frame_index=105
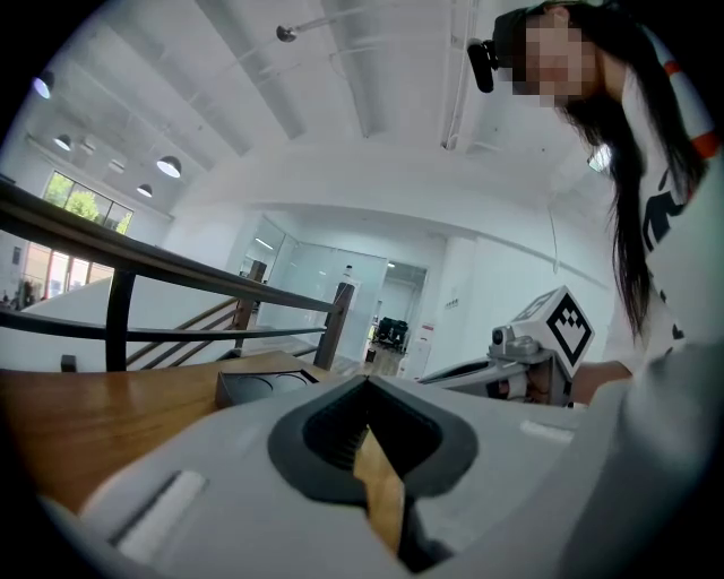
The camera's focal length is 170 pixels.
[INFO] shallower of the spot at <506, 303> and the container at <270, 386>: The container at <270, 386>.
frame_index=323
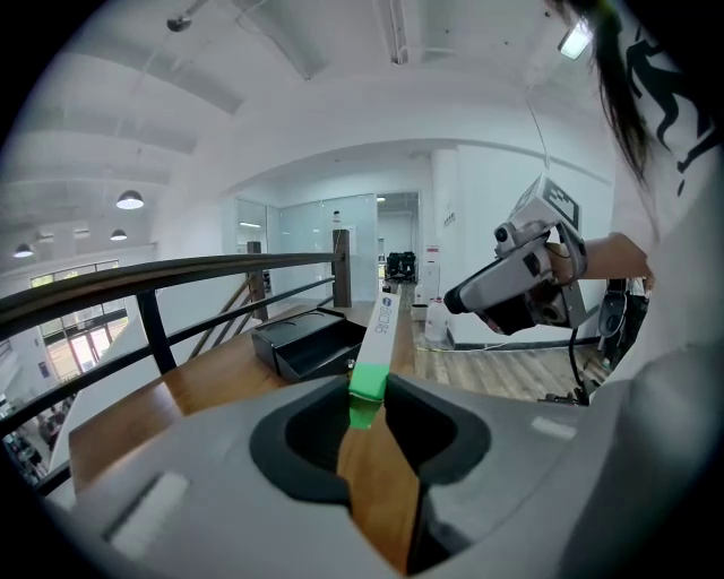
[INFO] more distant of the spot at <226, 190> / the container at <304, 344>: The spot at <226, 190>.
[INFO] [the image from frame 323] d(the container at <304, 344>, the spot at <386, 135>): 2.0 meters.
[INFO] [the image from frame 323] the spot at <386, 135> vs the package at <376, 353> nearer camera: The package at <376, 353>.
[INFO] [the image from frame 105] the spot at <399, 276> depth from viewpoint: 4.2 meters.
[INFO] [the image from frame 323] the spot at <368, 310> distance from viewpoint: 0.8 meters.
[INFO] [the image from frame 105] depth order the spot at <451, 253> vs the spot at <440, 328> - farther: The spot at <451, 253>.
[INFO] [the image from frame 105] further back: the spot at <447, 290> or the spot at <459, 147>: The spot at <447, 290>.
